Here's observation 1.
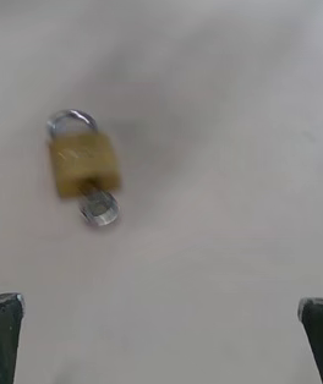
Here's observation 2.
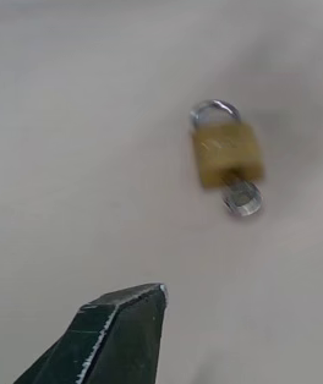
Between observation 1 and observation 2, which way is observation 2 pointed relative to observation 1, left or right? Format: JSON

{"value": "left"}

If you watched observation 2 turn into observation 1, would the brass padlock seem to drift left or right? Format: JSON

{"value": "left"}

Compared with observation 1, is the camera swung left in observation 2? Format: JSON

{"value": "yes"}

